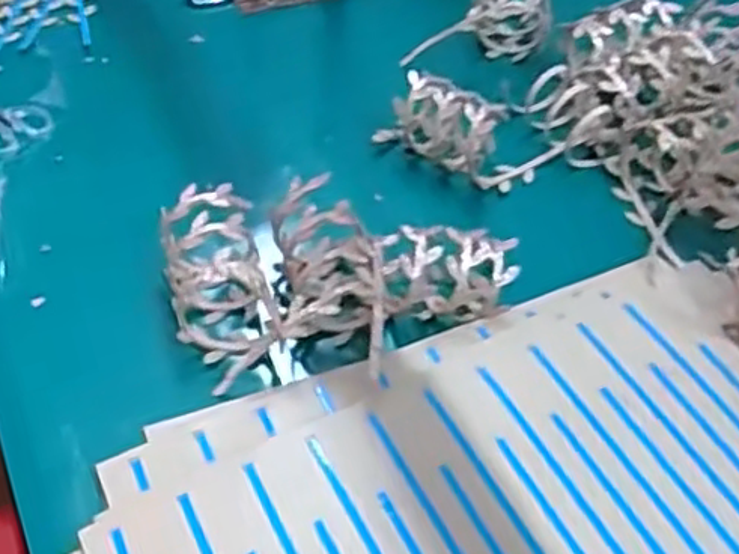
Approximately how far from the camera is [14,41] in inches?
35.27

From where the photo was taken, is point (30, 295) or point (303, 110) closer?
point (30, 295)

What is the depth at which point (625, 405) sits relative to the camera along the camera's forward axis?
0.641 m

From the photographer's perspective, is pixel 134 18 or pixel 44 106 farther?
pixel 134 18

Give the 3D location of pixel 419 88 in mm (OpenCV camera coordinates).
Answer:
(44, -169, 799)

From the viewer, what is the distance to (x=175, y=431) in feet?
2.007

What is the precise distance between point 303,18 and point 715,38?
0.420m

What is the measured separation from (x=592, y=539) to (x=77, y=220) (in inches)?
18.78

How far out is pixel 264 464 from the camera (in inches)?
22.88

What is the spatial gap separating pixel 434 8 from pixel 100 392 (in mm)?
581

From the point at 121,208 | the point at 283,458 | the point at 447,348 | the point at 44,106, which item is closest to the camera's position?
the point at 283,458

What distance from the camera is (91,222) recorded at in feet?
2.436

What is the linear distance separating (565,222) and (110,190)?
41.0 cm

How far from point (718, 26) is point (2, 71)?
0.707m

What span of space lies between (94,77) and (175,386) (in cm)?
38.0

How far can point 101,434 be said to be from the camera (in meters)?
0.621

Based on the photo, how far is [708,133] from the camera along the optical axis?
0.793m

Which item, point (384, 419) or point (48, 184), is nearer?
point (384, 419)

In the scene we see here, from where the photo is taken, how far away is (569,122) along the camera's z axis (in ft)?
2.826

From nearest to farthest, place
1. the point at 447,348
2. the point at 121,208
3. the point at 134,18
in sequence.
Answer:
the point at 447,348 < the point at 121,208 < the point at 134,18

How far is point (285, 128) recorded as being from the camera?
0.837 m

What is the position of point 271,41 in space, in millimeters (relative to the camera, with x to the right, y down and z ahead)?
(-104, -251, 940)

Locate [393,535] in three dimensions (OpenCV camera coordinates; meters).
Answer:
(0.015, 0.163, 0.562)
